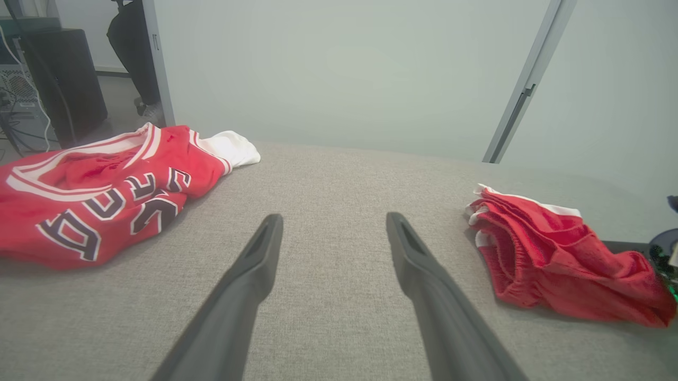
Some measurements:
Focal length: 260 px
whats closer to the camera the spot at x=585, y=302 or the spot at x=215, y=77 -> The spot at x=585, y=302.
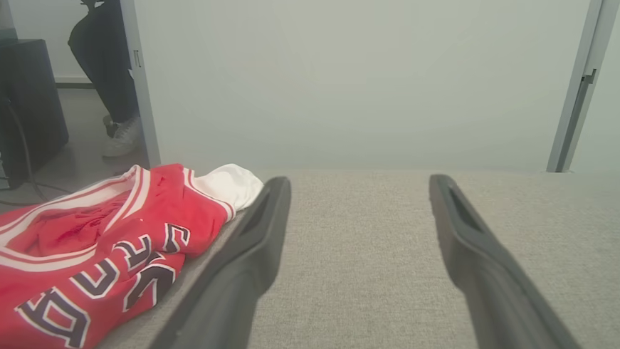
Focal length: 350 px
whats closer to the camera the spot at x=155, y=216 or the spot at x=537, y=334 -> The spot at x=537, y=334.
